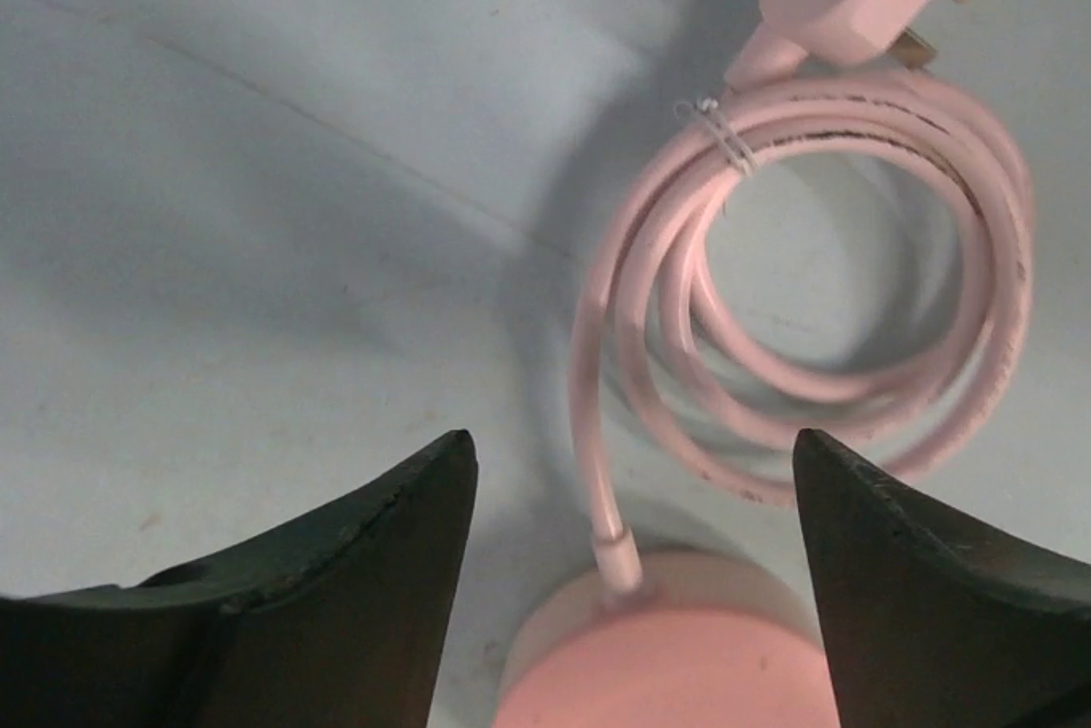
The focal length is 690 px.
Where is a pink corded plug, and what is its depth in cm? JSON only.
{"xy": [893, 116], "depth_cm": 13.6}
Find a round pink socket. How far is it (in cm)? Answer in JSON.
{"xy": [694, 669], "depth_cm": 17.0}
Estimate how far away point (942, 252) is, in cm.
16.8
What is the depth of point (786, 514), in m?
0.19
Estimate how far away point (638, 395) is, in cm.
16.4
